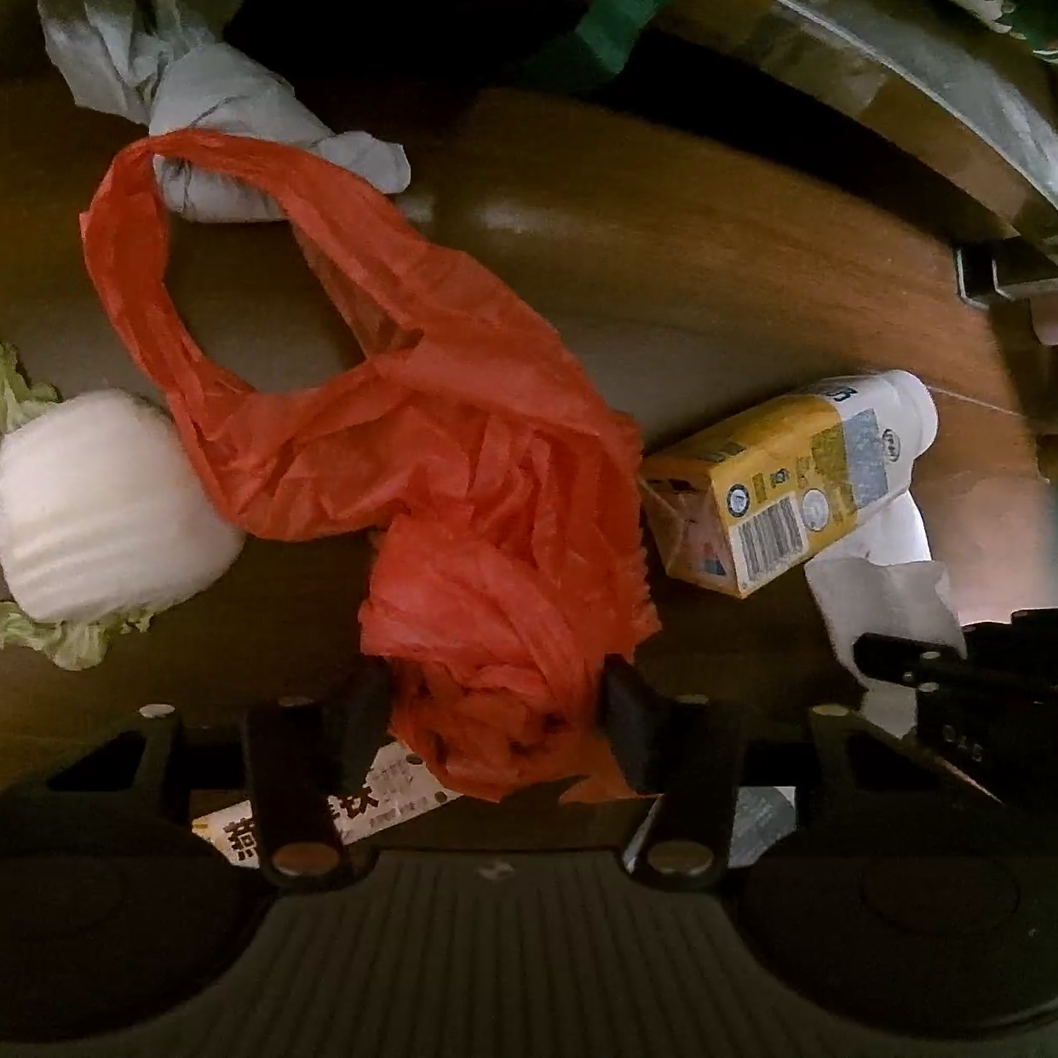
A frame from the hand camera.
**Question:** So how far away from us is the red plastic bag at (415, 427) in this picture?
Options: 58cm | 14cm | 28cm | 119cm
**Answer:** 14cm

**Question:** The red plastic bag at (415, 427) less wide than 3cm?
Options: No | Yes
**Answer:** No

